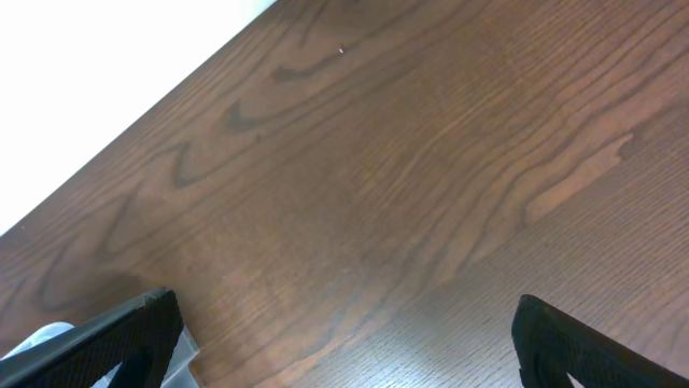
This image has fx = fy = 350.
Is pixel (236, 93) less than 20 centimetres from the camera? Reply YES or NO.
NO
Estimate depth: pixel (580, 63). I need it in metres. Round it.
0.33 metres
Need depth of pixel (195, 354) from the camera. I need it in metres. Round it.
0.39 metres
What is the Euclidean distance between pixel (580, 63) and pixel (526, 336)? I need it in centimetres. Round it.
34 centimetres
